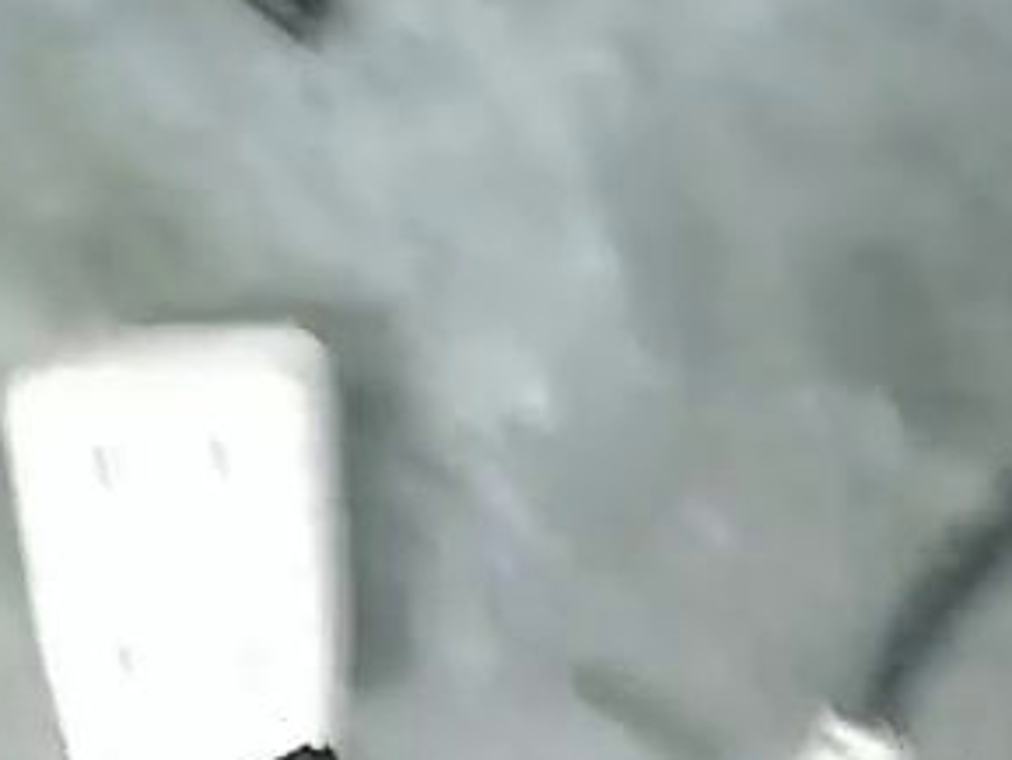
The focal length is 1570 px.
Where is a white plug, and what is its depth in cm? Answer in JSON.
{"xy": [169, 450], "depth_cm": 16.0}
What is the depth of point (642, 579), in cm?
18.4
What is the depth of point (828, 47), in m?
0.161
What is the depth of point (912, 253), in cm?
17.0
